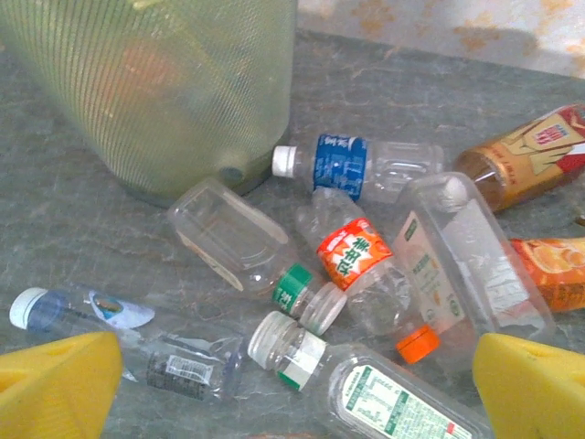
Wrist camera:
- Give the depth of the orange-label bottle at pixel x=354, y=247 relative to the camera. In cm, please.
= 28.1
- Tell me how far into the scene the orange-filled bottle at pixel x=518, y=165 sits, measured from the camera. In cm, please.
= 32.0
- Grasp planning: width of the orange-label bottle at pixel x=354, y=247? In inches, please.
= 2.0
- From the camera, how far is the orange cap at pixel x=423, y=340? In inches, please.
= 10.2
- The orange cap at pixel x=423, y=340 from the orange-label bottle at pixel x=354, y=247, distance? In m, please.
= 0.084
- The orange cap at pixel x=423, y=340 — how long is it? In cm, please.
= 3.0
